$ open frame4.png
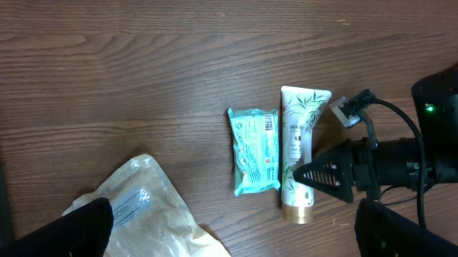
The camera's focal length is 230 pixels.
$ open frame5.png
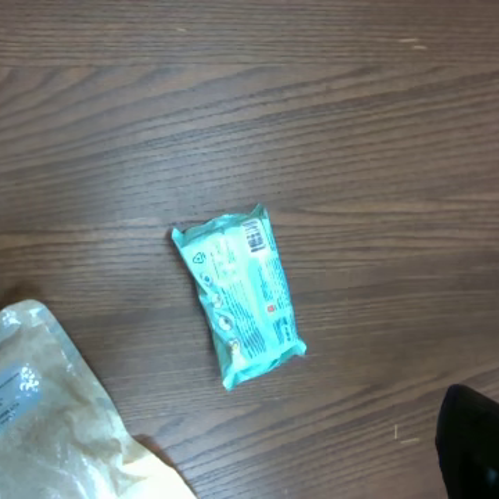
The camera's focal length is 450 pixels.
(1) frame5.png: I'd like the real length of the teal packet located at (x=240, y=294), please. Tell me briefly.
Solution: Best guess, 12.9 cm.
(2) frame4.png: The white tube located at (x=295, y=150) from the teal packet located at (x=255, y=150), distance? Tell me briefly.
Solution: ~5.8 cm
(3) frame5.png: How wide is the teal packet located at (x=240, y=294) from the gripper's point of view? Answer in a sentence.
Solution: I'd say 7.2 cm.
